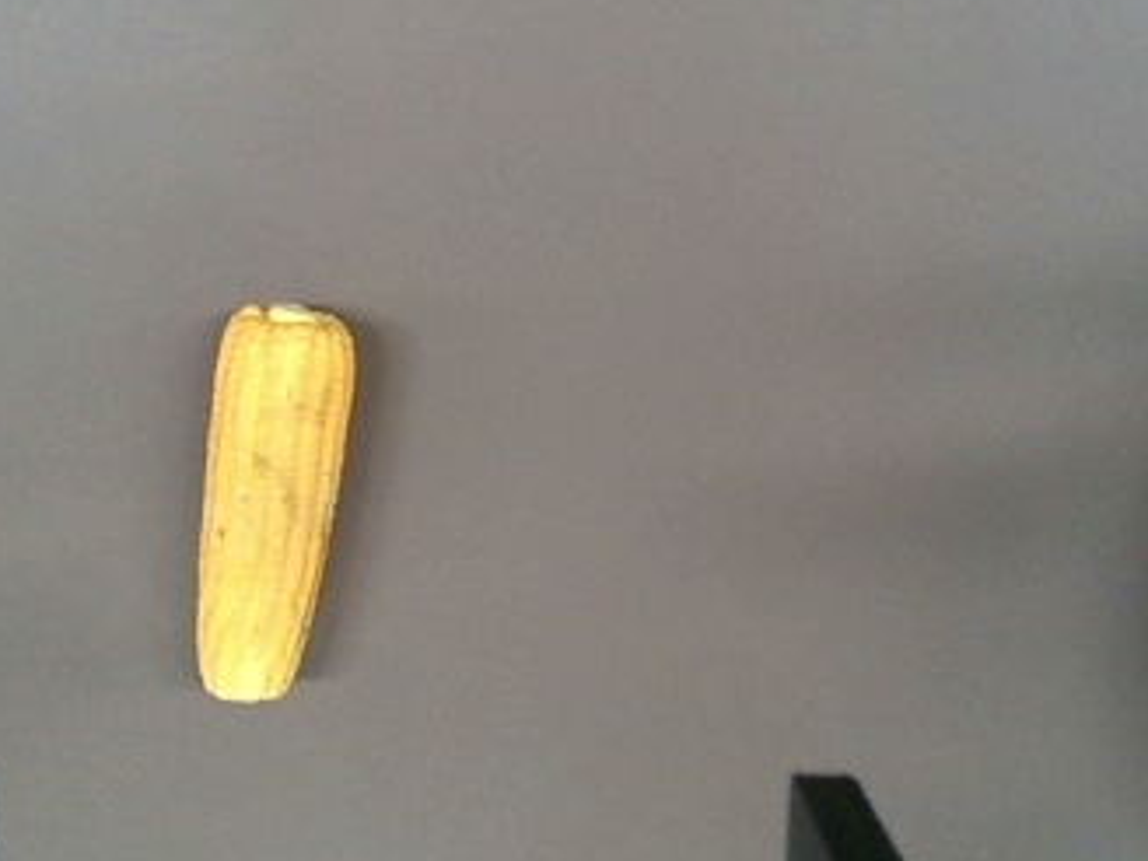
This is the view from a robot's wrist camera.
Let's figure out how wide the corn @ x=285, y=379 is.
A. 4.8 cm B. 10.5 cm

A

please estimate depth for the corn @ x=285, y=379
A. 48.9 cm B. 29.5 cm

A

